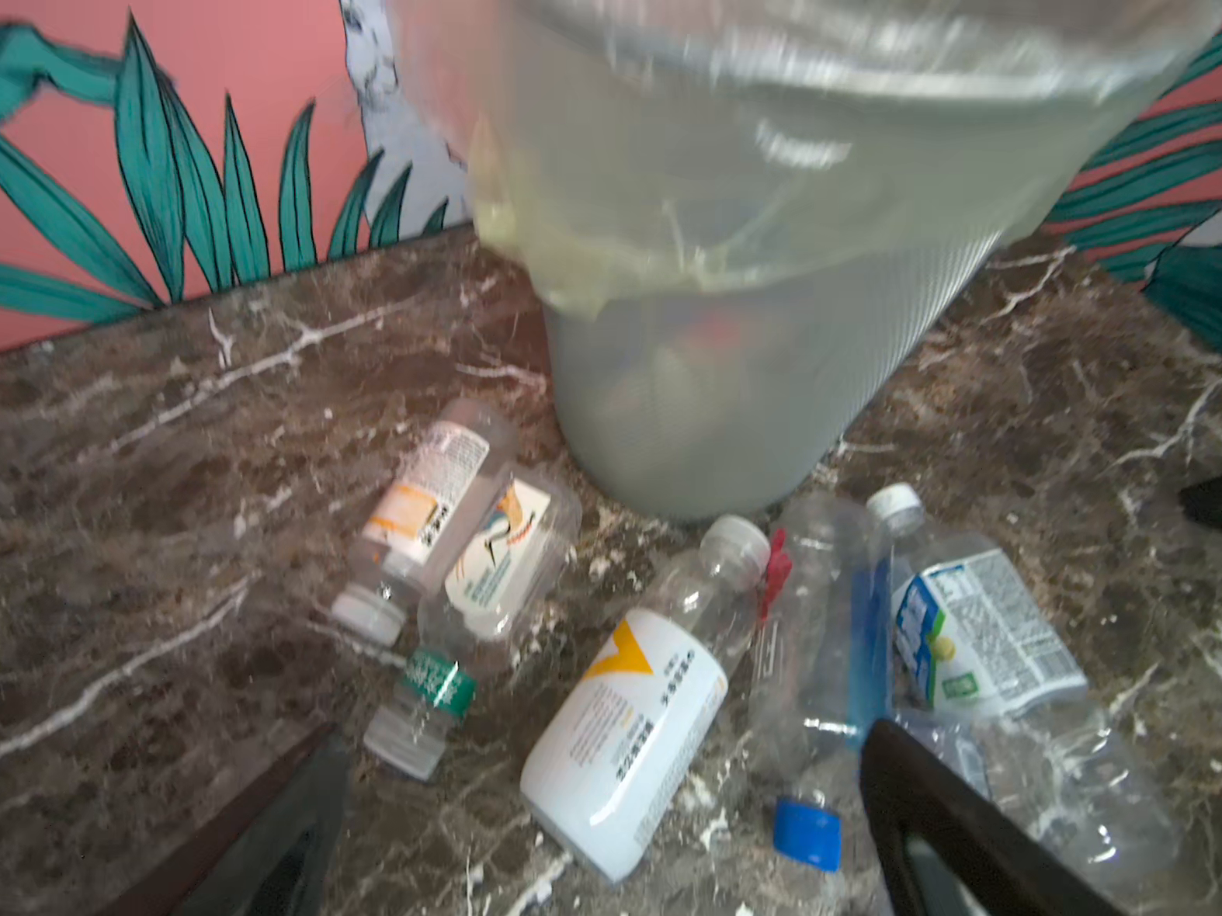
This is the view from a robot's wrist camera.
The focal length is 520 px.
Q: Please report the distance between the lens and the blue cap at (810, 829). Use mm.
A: Estimated at 246 millimeters.
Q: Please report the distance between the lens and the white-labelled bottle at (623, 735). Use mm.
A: Estimated at 244 millimeters.
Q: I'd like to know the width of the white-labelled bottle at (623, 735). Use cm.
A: Close to 6.5 centimeters.
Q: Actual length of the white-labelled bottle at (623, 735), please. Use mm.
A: I'd put the white-labelled bottle at (623, 735) at 187 millimeters.
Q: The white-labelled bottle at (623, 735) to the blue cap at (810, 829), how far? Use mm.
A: Around 98 millimeters.
